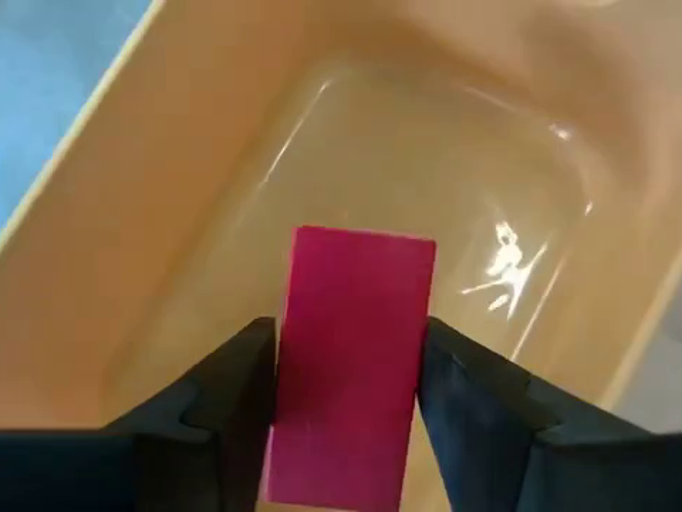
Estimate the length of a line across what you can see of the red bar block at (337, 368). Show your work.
Real size ≈ 2.8 cm
Edge pixels: (278, 361), (418, 379)
Size in pixels = √((418 - 278)² + (379 - 361)²) = 141 px
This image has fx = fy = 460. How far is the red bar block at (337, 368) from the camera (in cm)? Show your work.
Depth = focal length × real size / size in pixels = 460 × 2.8 / 141 = 9.1 cm
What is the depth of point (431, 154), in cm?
16.1
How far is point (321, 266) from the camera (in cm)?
9.3
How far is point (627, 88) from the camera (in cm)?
14.0
